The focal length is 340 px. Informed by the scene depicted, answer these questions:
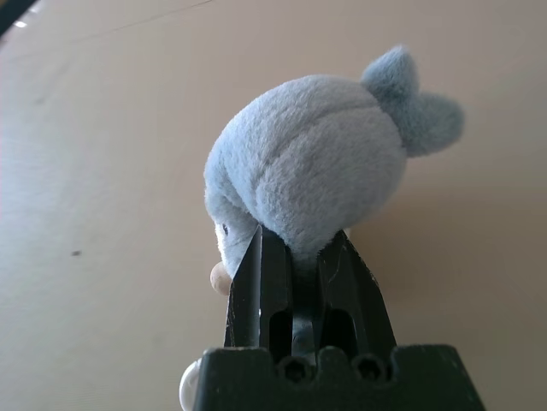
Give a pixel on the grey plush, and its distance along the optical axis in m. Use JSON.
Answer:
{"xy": [312, 175], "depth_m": 0.093}

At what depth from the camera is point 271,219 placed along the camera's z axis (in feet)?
0.320

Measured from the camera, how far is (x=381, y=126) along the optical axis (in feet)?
0.325

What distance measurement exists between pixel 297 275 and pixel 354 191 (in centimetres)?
2.9

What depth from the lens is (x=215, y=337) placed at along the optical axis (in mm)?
145

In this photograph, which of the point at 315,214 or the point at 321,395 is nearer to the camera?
the point at 321,395

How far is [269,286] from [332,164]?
0.037 meters

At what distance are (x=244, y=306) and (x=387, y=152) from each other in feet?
0.195

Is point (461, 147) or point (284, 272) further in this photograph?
point (461, 147)

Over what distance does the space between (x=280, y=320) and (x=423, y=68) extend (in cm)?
16.0

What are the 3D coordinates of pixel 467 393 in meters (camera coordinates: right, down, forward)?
(0.033, 0.031, 0.055)

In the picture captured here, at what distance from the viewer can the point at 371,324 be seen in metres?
0.076

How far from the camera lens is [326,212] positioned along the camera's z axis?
0.308 ft

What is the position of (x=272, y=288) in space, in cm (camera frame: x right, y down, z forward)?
(0.1, 2.1, 8.3)

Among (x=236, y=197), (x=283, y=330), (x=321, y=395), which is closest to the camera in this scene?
(x=321, y=395)

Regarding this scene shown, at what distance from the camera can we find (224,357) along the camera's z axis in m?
0.060

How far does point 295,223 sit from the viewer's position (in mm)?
94

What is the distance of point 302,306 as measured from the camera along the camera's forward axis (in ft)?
0.326
